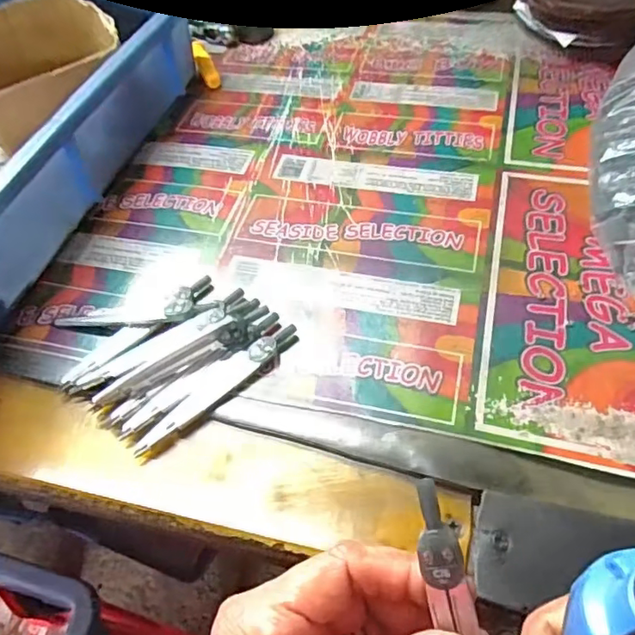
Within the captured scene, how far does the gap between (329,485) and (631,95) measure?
352mm

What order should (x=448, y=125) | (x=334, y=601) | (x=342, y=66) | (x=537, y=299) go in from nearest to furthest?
(x=334, y=601), (x=537, y=299), (x=448, y=125), (x=342, y=66)

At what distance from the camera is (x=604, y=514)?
0.261 meters

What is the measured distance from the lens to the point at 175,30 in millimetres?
460

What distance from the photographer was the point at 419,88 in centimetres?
48.8

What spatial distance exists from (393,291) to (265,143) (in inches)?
7.44

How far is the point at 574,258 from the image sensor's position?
0.359 m

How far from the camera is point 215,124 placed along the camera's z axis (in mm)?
478

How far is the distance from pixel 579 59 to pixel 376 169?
23.4 centimetres

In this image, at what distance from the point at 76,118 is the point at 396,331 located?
0.835ft

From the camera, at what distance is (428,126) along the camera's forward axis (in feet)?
1.492

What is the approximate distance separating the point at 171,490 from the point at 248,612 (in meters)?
0.117

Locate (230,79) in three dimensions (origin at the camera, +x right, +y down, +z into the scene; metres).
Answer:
(-0.082, -0.224, 0.521)

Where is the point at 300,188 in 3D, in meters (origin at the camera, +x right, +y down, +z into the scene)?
(-0.013, -0.099, 0.422)

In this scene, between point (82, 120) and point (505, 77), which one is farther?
point (505, 77)

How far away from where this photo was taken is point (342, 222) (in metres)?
0.396

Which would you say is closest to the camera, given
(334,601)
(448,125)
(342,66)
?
(334,601)

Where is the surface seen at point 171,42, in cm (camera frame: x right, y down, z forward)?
(-12.0, -22.7, 45.6)

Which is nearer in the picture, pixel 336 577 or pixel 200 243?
pixel 336 577

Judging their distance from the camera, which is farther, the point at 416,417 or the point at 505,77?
the point at 505,77

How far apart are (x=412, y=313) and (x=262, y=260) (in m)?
0.110

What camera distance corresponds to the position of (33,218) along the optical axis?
1.160 feet

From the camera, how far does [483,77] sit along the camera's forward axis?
19.28 inches
